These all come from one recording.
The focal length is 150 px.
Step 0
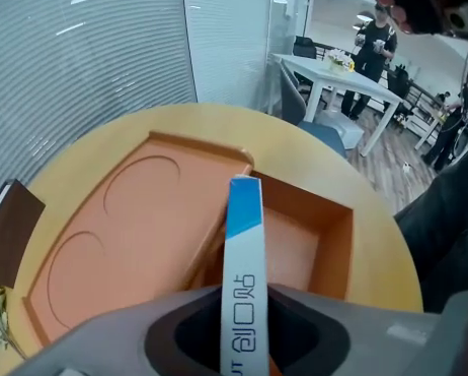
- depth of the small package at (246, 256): 3.3 inches
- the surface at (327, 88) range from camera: 116.4 inches
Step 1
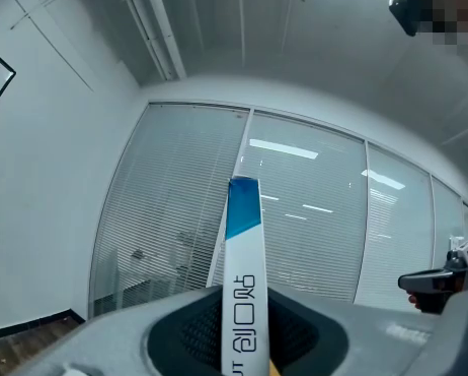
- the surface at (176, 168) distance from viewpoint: 53.3 inches
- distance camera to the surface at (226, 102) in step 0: 53.9 inches
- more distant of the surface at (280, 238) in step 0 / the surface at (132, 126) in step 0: the surface at (132, 126) in step 0
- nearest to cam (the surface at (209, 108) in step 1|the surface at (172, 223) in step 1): the surface at (172, 223) in step 1
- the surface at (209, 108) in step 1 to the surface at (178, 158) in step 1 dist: 25.4 inches
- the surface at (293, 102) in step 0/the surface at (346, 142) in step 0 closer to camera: the surface at (293, 102) in step 0
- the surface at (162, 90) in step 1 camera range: 69.2 inches
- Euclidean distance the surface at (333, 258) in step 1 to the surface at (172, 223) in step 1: 52.8 inches
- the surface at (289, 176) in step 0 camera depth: 11.0 inches
